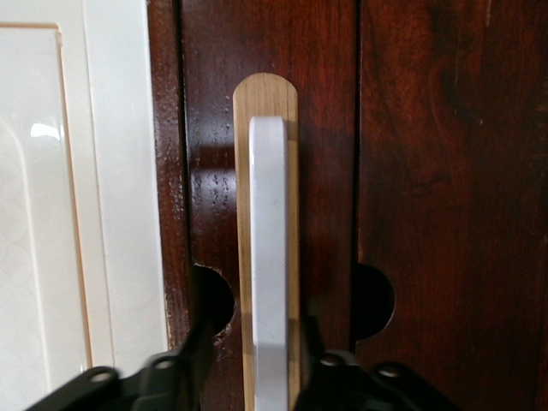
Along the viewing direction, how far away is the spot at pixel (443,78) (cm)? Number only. 14.9
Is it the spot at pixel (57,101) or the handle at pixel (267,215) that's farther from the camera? spot at pixel (57,101)
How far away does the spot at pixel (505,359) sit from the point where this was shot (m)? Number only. 0.174
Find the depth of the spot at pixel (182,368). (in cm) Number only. 11.2
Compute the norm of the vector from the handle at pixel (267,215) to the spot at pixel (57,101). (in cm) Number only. 11.2
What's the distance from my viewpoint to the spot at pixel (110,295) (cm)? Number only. 16.8
